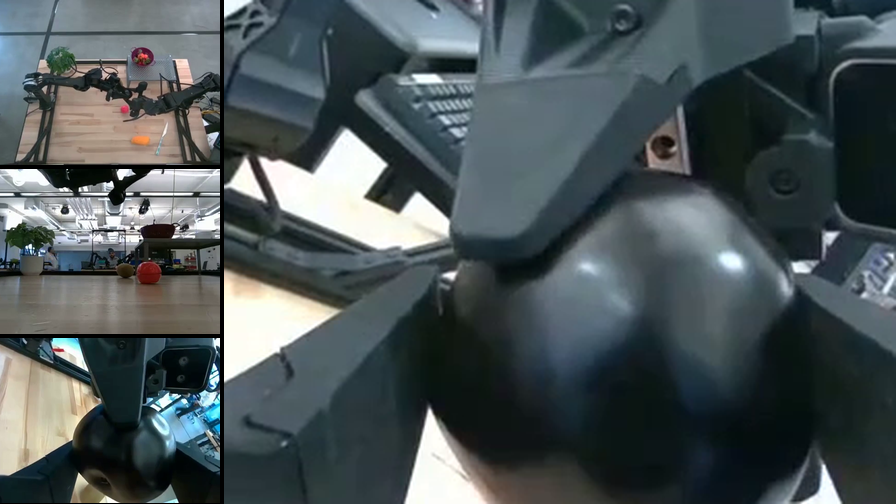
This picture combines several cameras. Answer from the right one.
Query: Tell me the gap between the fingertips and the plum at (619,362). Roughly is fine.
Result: 3 cm
